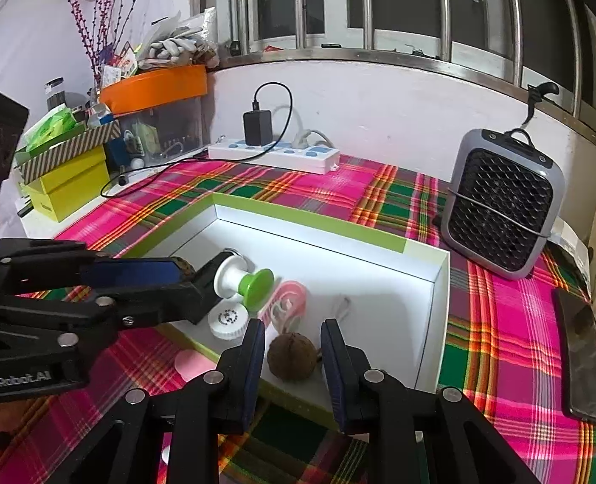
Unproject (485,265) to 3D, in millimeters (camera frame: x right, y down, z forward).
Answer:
(192, 20, 216)

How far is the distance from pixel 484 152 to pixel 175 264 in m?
0.26

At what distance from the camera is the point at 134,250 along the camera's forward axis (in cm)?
19.5

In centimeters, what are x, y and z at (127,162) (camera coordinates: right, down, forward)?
(-40.9, -20.1, 51.5)

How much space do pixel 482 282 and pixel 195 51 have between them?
62.7 centimetres

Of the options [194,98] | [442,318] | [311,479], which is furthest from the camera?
[194,98]

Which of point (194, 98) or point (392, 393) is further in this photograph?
point (194, 98)

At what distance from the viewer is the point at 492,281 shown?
208 mm

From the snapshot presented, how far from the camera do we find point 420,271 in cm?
20.3

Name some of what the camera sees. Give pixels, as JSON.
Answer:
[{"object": "black phone", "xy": [581, 355]}]

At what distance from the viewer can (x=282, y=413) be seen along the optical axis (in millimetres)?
123

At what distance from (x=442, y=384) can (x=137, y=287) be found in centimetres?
18.3

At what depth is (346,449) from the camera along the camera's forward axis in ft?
0.34

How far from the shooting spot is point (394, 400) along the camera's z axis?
2.48 inches

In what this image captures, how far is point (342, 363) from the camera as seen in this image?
8.6 centimetres

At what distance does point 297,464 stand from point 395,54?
540mm

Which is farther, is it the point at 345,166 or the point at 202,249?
the point at 345,166

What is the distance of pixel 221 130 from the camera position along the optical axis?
1.971 feet
